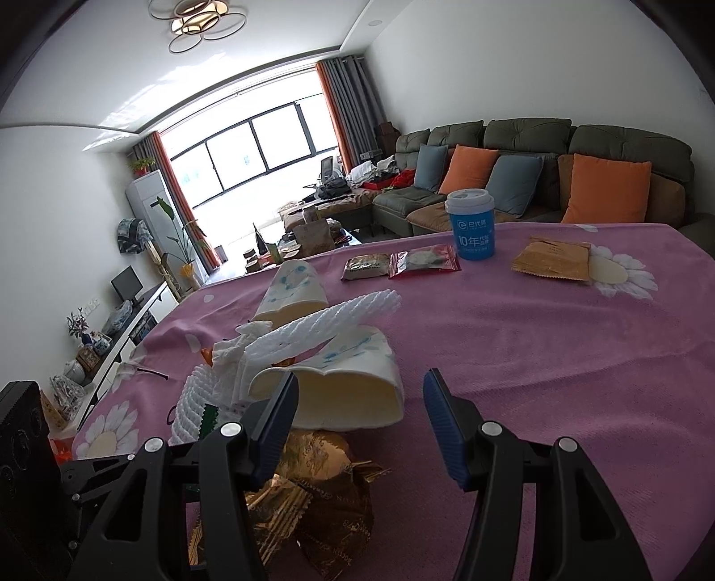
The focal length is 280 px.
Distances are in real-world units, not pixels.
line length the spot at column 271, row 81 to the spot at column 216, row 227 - 2.72 metres
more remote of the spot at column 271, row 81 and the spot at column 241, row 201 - The spot at column 241, row 201
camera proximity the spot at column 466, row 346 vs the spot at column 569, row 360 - The spot at column 569, row 360
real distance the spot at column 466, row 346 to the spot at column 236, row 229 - 5.07 metres
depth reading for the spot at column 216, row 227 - 4.32 metres
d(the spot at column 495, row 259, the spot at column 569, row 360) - 0.17 metres
